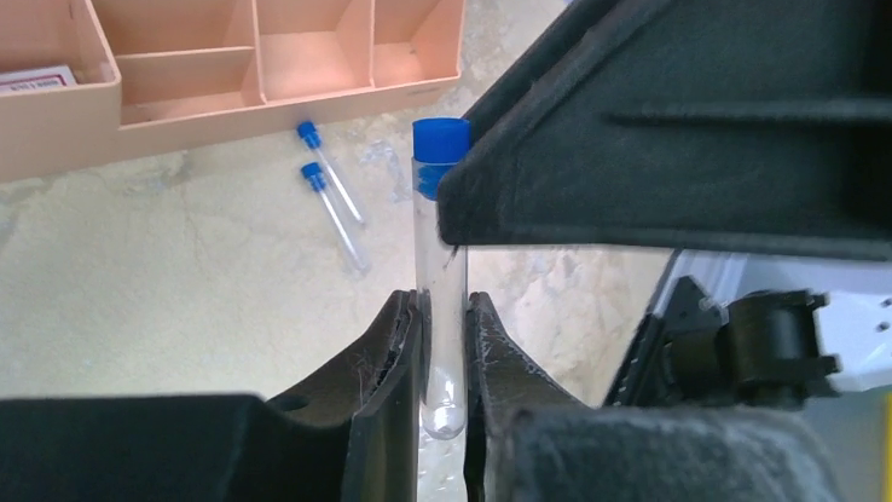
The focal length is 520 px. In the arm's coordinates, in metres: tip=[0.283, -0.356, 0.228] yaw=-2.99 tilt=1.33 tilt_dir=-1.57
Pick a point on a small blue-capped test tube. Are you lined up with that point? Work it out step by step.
Small blue-capped test tube: pixel (307, 130)
Where the gripper would land if lowered vertically: (447, 304)
Error right in the picture ~ -0.009 m
Error up in the picture ~ 0.173 m
Picture right, in the arm's axes = (cos(yaw), sin(yaw)) = (cos(-2.99), sin(-2.99)) = (-0.989, -0.151)
Picture up, in the arm's axes = (-sin(yaw), cos(yaw)) = (0.151, -0.989)
Move = error right * picture right + error up * picture up = -0.009 * (-0.989, -0.151) + 0.173 * (0.151, -0.989) = (0.035, -0.170) m
Target = tip + move = (0.283, -0.356) + (0.035, -0.170) = (0.318, -0.526) m
Distance to move = sqrt(0.035**2 + (-0.170)**2) = 0.174 m
Lined up (within 0.02 m)? 0.174 >= 0.02, so no
